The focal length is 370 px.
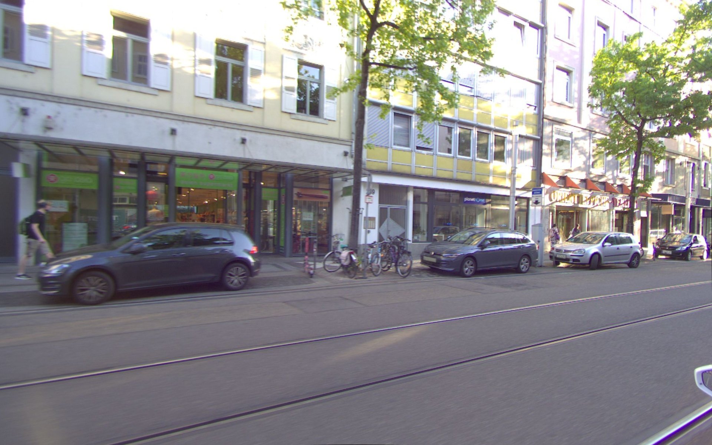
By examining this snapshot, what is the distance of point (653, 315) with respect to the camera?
244 inches

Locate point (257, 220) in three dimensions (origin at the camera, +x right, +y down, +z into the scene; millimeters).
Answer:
(-3943, -181, 14166)

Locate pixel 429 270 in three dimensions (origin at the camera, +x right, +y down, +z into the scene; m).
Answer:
(2.29, 1.41, 11.83)

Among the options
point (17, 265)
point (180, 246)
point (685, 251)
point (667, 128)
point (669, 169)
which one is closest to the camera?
point (180, 246)

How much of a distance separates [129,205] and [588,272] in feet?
50.8

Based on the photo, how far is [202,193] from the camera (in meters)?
32.4

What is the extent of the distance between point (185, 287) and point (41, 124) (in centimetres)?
664

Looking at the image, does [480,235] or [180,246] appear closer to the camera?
[180,246]

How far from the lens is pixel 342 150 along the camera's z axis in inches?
586

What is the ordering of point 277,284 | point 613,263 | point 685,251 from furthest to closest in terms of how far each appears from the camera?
point 685,251, point 613,263, point 277,284

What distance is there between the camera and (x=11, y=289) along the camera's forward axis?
290 inches

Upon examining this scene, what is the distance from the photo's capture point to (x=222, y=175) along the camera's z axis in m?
12.8

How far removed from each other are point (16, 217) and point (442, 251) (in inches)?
432

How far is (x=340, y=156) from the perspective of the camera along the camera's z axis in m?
14.9

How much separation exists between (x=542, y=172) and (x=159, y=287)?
20790 mm

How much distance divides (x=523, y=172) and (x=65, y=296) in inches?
822

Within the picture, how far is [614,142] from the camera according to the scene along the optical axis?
19.7 m

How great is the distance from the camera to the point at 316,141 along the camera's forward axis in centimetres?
1435

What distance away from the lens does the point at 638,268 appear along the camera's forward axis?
44.0 feet

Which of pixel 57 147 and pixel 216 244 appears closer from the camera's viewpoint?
pixel 216 244

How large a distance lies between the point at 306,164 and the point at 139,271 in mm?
6477

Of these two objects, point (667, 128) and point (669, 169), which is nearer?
point (667, 128)

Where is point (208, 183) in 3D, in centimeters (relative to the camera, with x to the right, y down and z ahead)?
(-520, -138, 1269)
